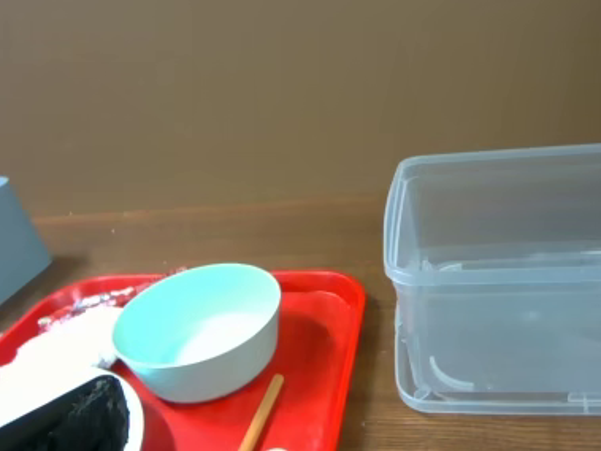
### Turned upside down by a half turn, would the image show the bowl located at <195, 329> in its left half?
no

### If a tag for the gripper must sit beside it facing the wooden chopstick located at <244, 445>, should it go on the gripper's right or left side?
left

